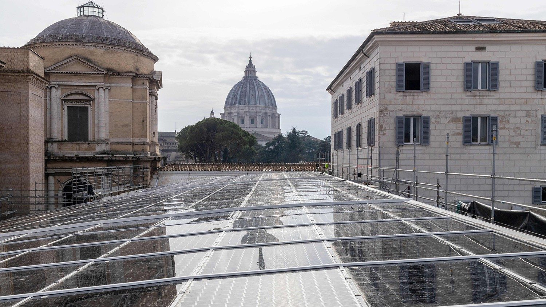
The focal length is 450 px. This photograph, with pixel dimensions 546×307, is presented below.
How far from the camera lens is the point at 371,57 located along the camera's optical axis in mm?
21984

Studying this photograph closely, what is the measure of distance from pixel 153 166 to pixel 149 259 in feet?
111

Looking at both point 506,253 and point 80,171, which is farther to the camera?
point 80,171

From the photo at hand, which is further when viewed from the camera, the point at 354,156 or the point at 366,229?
the point at 354,156

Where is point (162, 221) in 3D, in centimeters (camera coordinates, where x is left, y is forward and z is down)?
(226, 922, 138)

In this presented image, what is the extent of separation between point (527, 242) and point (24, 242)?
8.22m

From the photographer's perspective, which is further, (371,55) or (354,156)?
(354,156)

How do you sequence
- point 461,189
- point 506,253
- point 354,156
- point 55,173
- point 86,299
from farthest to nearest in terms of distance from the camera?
point 55,173
point 354,156
point 461,189
point 506,253
point 86,299

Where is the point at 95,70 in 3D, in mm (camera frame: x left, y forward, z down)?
(14016, 35844, -6612)

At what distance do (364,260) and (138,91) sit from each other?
35.6 metres

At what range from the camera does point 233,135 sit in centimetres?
7019

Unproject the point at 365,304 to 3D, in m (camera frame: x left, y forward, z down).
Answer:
(-0.80, 3.95, 1.32)

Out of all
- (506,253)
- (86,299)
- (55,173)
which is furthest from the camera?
(55,173)

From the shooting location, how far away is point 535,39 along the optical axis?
20047 millimetres

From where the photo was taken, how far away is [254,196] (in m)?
13.5

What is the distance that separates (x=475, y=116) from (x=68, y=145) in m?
30.0

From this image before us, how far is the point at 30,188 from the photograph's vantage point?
92.0ft

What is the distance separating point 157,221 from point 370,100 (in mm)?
15022

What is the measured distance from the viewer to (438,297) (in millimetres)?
4109

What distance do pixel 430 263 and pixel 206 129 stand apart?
6532 centimetres

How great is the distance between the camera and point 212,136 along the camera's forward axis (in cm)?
6931

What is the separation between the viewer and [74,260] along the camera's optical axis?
607cm

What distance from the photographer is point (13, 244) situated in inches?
319
